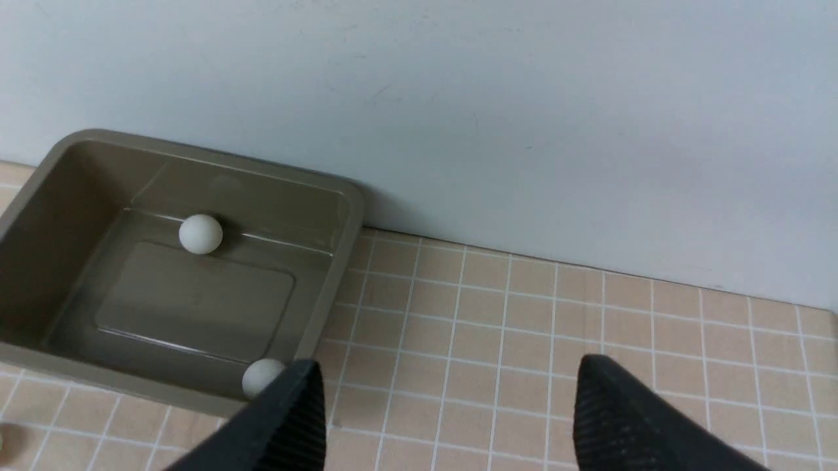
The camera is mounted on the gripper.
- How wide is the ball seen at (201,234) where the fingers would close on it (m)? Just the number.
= 0.041
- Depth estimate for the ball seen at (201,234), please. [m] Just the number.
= 0.586
